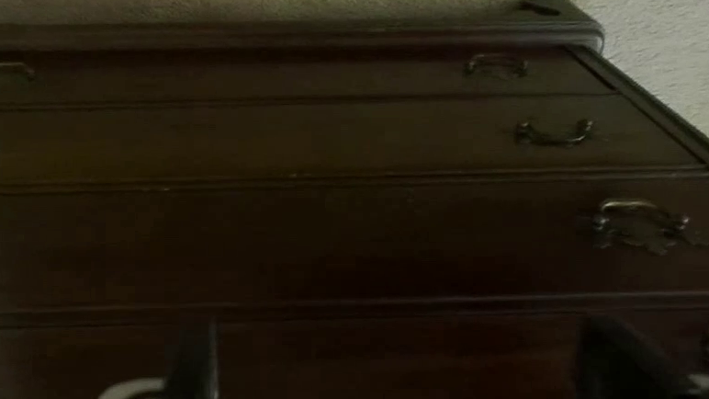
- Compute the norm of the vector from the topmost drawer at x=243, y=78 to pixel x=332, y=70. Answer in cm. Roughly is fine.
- Around 11 cm, point to point.
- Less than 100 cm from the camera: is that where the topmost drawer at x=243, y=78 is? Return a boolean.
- true
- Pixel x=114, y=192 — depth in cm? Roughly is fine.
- 54 cm.
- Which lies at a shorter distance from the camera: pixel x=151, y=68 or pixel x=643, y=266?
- Pixel x=643, y=266 is nearer.
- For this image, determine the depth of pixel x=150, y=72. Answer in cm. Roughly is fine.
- Close to 78 cm.
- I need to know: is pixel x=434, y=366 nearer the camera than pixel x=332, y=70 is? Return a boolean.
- true
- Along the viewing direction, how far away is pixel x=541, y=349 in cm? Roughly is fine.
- About 41 cm.
